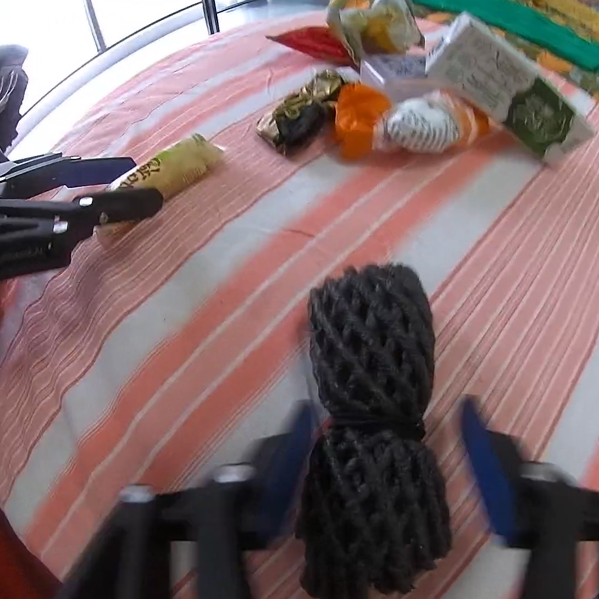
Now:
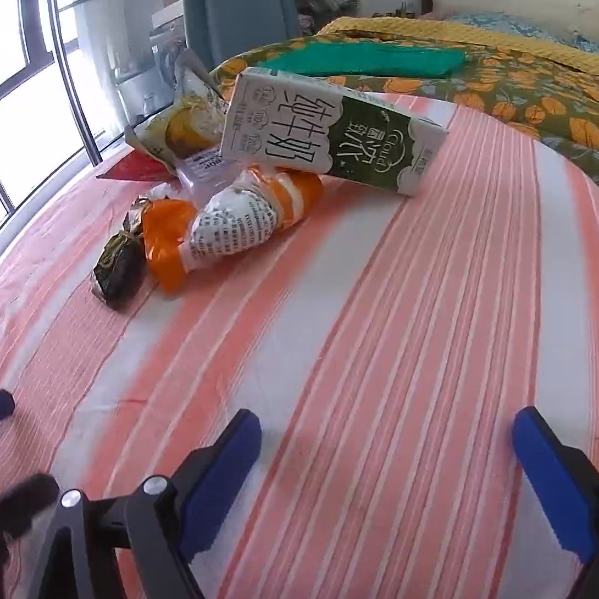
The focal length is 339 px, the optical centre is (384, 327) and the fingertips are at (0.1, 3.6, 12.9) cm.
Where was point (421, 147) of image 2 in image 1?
[573, 135]
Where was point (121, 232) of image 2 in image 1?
[303, 94]
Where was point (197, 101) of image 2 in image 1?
[398, 13]
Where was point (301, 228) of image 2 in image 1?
[465, 154]
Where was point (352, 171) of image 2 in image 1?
[518, 129]
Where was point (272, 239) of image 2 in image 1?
[444, 153]
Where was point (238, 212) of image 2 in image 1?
[434, 123]
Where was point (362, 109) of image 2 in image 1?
[545, 90]
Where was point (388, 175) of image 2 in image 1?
[542, 144]
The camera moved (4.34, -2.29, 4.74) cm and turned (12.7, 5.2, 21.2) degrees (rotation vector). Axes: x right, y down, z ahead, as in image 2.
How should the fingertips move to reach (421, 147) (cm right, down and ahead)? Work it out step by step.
Match in image 1: (573, 135)
Lens distortion: too large to triangulate
Estimated depth ≈ 16.9 cm
Right of the camera ≈ 2.1 cm
Down from the camera ≈ -10.0 cm
Offset = (right, down, depth) - fingertips = (2.1, -10.0, 16.9) - (0.1, 3.6, 12.9) = (2.0, -13.6, 4.0) cm
Would the fingertips close on that exact spot? no
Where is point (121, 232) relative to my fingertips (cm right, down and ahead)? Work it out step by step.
Match in image 1: (303, 94)
Lens distortion: too large to triangulate
Estimated depth ≈ 15.2 cm
Right of the camera ≈ -15.8 cm
Down from the camera ≈ -5.7 cm
Offset = (right, down, depth) - fingertips = (-15.8, -5.7, 15.2) - (0.1, 3.6, 12.9) = (-15.9, -9.3, 2.3) cm
Would the fingertips close on that exact spot? no
